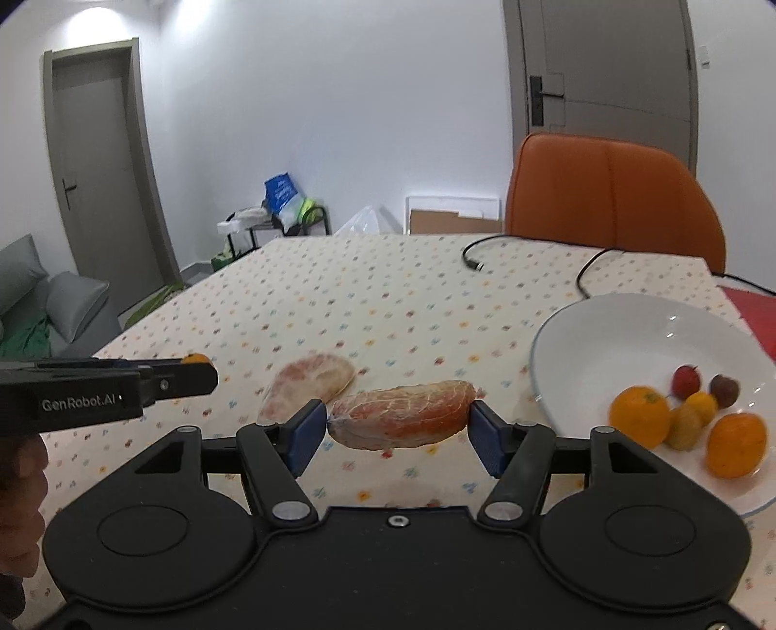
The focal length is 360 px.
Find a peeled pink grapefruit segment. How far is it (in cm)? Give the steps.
Position in the image: (402, 413)
Opposite edges: (328, 427), (469, 409)
Apparent size = √((469 - 328)² + (427 - 409)²) = 142 px
Real size ≈ 5.1 cm
Distance = focal length · real size / apparent size = 360 · 5.1 / 142 = 12.9 cm
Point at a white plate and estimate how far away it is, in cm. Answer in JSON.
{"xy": [596, 339], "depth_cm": 24.6}
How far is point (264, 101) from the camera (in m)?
1.74
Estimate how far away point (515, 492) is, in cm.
6.3
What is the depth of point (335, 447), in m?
0.21
